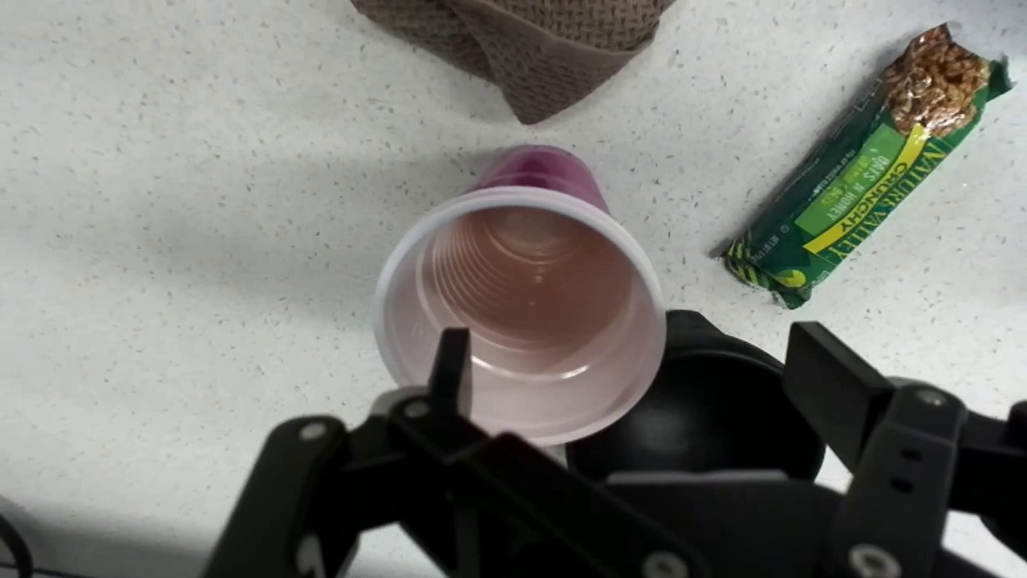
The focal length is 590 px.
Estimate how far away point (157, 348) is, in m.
0.370
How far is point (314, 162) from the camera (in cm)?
30.3
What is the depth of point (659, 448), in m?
0.327
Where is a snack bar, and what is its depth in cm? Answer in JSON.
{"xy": [866, 172], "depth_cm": 25.2}
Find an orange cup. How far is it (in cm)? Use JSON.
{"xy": [529, 305], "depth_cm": 23.9}
